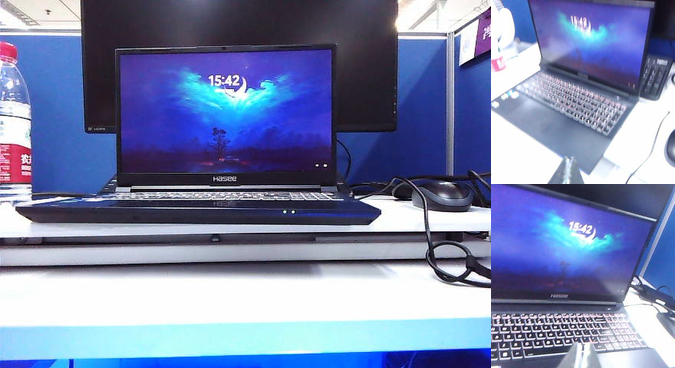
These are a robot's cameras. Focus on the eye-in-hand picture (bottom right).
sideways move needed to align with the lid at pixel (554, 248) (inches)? Should be 4in left.
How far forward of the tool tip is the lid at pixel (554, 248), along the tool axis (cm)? 35cm in the pointing direction.
